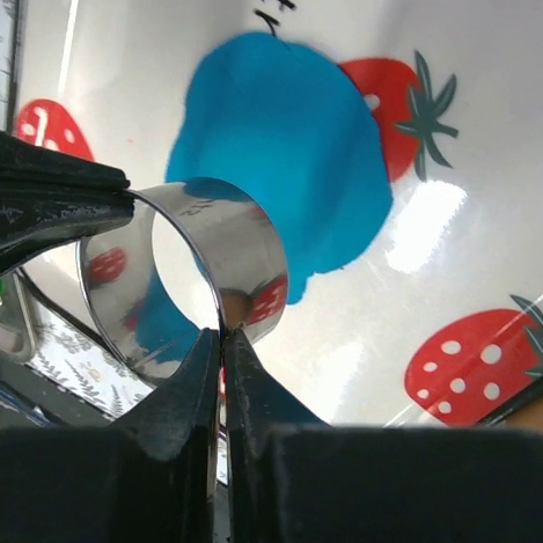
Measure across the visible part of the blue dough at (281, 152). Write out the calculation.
Real size ≈ 10.0 cm
Opposite edges: (197, 69), (371, 241)
Size in the image = √((371 - 197)² + (241 - 69)²) = 245 px
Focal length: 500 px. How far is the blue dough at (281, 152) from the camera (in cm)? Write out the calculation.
Distance from the camera = focal length × real size / size in the image = 500 × 10.0 / 245 = 20.4 cm
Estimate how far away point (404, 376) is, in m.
0.232
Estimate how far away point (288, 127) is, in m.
0.197
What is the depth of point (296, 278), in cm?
23.3
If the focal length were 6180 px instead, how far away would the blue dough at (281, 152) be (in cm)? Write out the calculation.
Distance from the camera = focal length × real size / size in the image = 6180 × 10.0 / 245 = 252.2 cm
